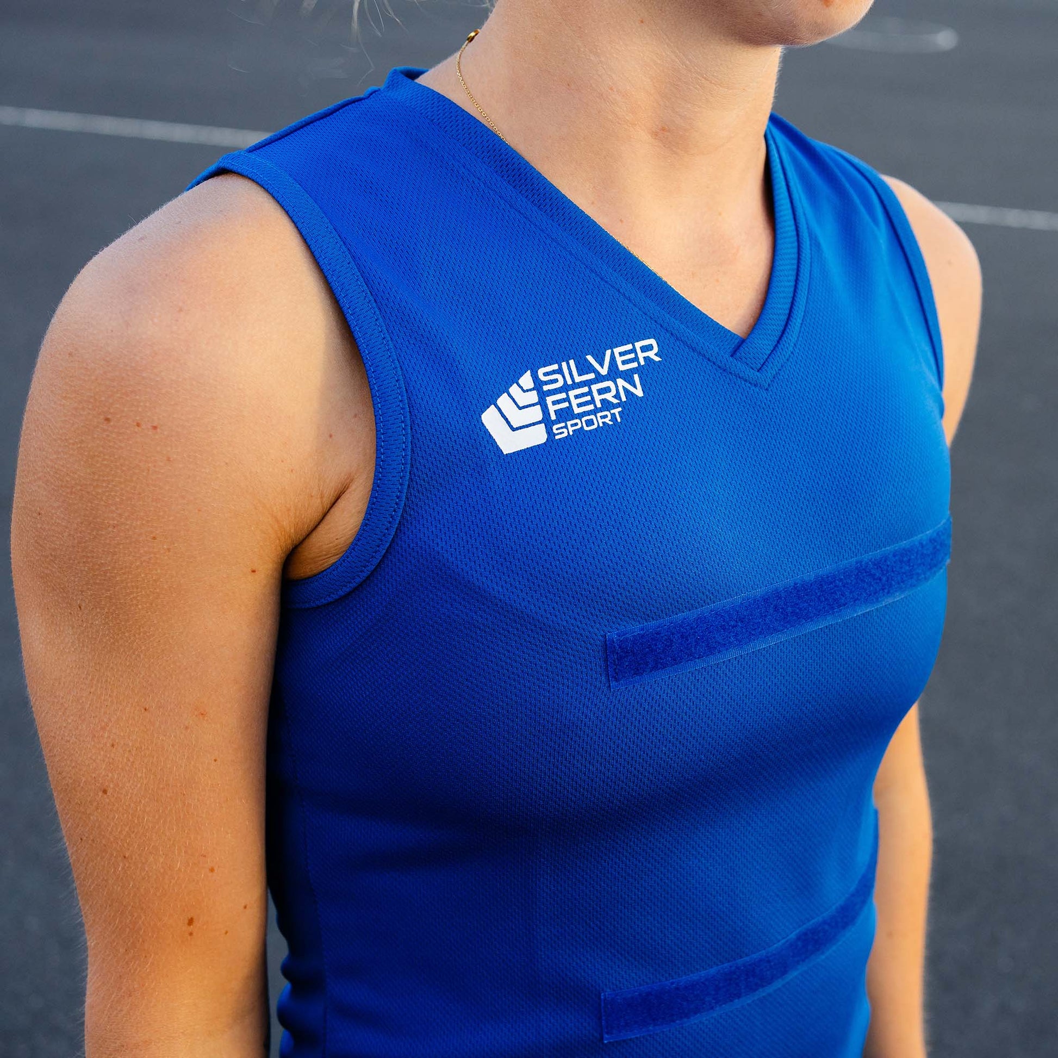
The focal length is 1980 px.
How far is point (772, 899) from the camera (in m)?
0.82
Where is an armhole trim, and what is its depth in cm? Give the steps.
Position in the image: (375, 377)
Edges: (287, 174), (375, 564)
Span in the image = √((375 − 287)² + (564 − 174)²) = 400 px
Actual span ≈ 14.5 cm
Depth = focal length × actual span / span in the image = 1980 × 14.5 / 400 = 71.8 cm
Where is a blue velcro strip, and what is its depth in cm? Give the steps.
Position in the image: (775, 609)
Edges: (609, 666), (949, 552)
Span in the image = √((949 − 609)² + (666 − 552)²) = 359 px
Actual span ≈ 13.8 cm
Depth = focal length × actual span / span in the image = 1980 × 13.8 / 359 = 76.1 cm
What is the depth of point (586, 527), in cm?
73.5
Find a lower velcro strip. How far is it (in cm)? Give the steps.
Position in the image: (735, 974)
Edges: (602, 1037), (873, 891)
Span in the image = √((873 − 602)² + (1037 − 891)²) = 308 px
Actual span ≈ 12.7 cm
Depth = focal length × actual span / span in the image = 1980 × 12.7 / 308 = 81.6 cm
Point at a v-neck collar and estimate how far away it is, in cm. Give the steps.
Position in the image: (624, 262)
Edges: (380, 88), (796, 326)
Span in the image = √((796 − 380)² + (326 − 88)²) = 479 px
Actual span ≈ 18.8 cm
Depth = focal length × actual span / span in the image = 1980 × 18.8 / 479 = 77.7 cm
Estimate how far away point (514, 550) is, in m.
0.73
